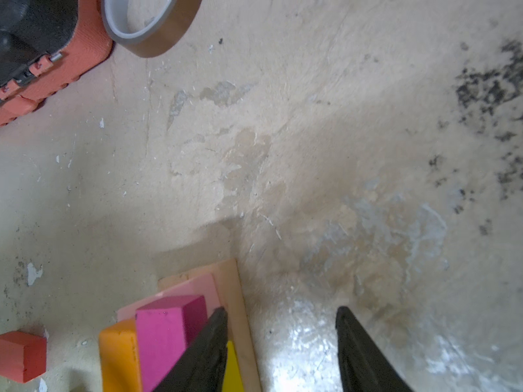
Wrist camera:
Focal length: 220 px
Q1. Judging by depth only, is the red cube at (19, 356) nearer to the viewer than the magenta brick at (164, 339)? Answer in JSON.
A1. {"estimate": false}

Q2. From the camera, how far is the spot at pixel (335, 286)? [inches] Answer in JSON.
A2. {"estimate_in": 4.2}

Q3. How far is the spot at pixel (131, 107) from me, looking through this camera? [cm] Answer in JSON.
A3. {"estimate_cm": 18.6}

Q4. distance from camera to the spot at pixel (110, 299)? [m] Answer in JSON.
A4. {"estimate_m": 0.185}

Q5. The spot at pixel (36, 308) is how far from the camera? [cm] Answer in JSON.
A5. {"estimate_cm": 23.5}

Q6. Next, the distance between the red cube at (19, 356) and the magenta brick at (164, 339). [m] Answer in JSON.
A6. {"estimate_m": 0.217}

